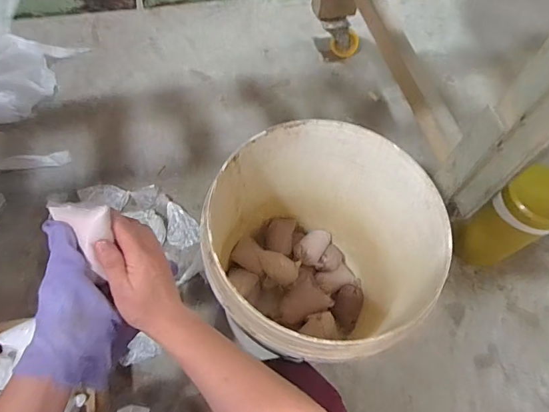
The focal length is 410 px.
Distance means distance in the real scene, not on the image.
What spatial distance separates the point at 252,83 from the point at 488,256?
0.69m

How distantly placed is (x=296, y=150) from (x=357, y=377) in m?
0.45

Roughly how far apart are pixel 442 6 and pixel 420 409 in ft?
4.03

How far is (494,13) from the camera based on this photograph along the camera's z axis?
138.7 centimetres

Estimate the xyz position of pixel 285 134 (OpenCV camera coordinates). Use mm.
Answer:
(15, -102, 586)

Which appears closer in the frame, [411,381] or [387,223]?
[387,223]

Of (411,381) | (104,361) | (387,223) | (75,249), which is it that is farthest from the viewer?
(411,381)

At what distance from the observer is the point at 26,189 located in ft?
2.78

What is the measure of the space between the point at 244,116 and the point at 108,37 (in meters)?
0.48

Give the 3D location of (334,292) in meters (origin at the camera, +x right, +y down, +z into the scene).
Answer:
(0.117, 0.169, 0.814)

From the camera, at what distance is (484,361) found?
811 mm

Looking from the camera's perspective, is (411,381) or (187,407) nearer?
(187,407)

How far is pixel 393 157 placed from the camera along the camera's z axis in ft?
1.90

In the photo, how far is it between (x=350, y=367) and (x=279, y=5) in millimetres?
1042

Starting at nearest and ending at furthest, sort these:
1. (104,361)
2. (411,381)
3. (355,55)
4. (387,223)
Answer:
(104,361), (387,223), (411,381), (355,55)

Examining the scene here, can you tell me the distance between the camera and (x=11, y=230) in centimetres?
81.3

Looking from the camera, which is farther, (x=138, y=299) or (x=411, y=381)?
(x=411, y=381)

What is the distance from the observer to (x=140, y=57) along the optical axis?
1.10 m

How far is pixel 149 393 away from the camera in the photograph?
0.71m

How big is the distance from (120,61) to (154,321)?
902mm

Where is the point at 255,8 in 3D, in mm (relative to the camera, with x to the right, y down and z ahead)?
(-59, -606, 1265)

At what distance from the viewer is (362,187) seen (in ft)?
2.21

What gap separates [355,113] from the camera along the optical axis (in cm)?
106.4
